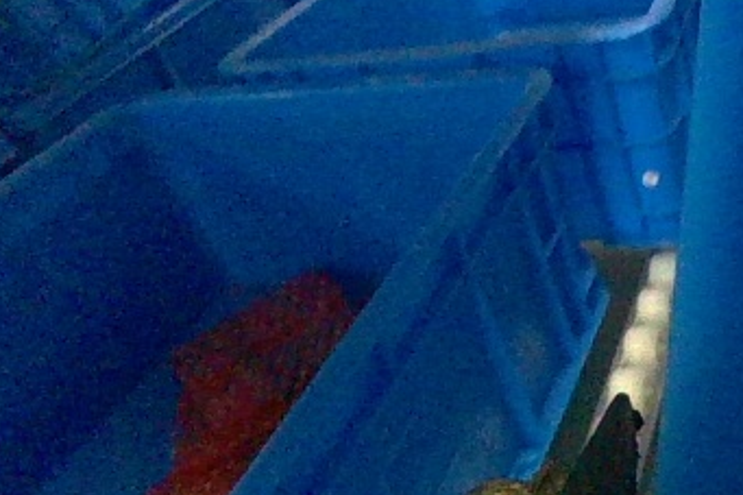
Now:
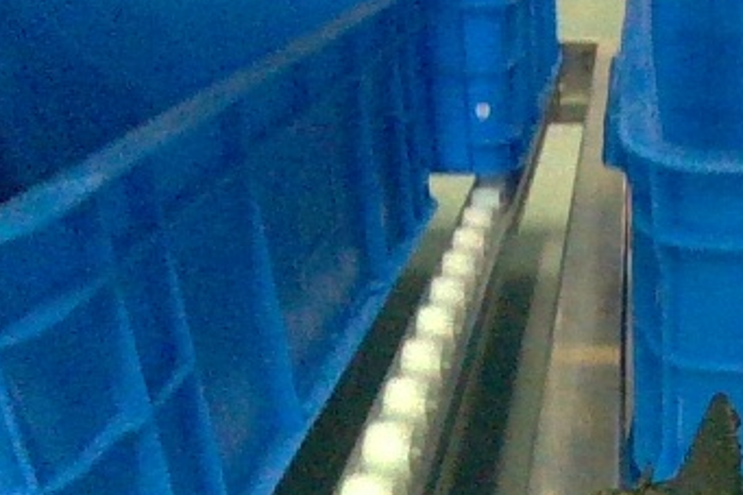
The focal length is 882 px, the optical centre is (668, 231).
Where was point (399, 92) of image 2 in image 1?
[536, 228]
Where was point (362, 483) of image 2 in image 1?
out of view
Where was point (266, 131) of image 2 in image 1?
[334, 459]
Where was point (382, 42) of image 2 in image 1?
[501, 198]
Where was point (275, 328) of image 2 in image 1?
out of view
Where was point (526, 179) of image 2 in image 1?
hidden
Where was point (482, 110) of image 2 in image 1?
[649, 178]
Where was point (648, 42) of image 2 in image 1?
out of view
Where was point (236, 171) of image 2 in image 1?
out of view
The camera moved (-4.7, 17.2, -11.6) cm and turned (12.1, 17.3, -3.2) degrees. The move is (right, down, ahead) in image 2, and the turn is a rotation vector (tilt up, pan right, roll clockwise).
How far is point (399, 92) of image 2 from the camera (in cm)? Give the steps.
Match in image 1: (536, 228)
Lens distortion: small
Without the rotation = (536, 228) rotated by (-12.1, -17.3, 3.2) degrees = (229, 411)
Shift in y = 411 - 92 = 319 px
Pixels from centre = 411 - 231 = 180 px
Depth = (focal length * move down - pixels from centre * move ahead) / shift = (882 * 17.2 - 180 * (-11.6)) / 319 = (15170.4 - (-2088)) / 319 = 17258.4 / 319 = 54.1 cm
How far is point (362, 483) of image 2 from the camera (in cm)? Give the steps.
Match in image 1: out of view, so can't triangulate
Estimated depth ≈ 37.9 cm
